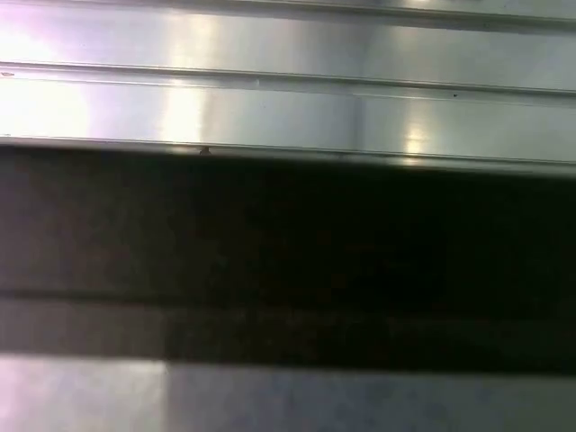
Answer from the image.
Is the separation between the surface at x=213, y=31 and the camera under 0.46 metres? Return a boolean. true
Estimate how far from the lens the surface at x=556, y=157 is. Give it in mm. Somewhere near 197 millimetres.
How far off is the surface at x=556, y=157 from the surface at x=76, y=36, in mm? 269 millimetres or so.
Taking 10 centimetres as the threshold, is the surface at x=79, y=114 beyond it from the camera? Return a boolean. true
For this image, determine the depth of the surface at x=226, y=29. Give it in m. Its depth is about 0.189 metres.
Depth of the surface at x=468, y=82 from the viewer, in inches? The camera is 7.7 inches from the surface at x=468, y=82.
